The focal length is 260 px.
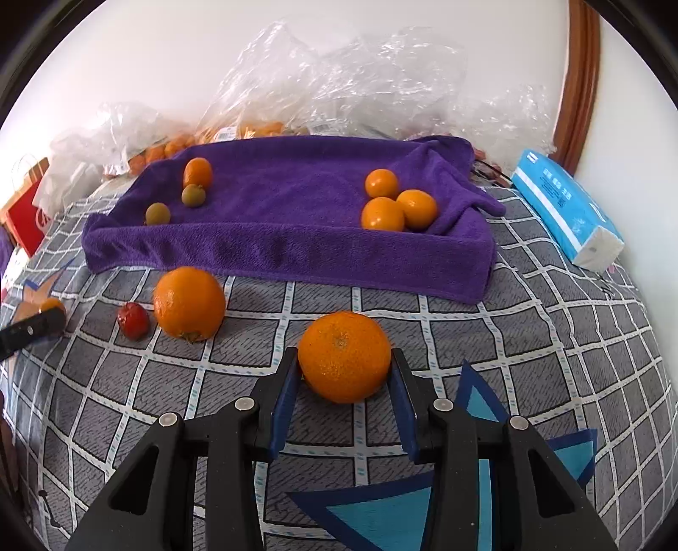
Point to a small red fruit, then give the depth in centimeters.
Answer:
(133, 319), 12.2 centimeters

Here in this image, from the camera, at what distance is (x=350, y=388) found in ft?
0.323

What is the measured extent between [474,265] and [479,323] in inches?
1.41

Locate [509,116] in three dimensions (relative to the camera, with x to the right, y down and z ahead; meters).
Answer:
(0.266, -0.278, 0.289)

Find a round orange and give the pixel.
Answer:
(344, 356)

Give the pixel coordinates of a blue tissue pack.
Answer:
(568, 208)

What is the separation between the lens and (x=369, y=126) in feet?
0.986

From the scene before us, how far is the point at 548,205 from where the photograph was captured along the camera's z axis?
212 millimetres

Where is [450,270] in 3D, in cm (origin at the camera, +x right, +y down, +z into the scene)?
(6.4, -1.2, 14.9)

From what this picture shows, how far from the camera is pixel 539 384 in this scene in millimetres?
112

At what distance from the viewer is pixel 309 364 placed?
102mm

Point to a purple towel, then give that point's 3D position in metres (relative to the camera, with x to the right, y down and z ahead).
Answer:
[288, 237], at (-0.032, -0.030, 0.148)

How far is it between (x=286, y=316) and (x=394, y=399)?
81mm

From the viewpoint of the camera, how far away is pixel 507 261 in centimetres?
18.3

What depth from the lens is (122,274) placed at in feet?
0.542

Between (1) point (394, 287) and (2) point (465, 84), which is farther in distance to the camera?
(2) point (465, 84)

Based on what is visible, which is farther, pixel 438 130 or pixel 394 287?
pixel 438 130

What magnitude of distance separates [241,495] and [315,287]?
0.430 feet

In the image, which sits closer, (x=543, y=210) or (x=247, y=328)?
(x=247, y=328)

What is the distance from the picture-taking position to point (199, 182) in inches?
8.82

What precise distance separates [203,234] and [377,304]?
119 mm
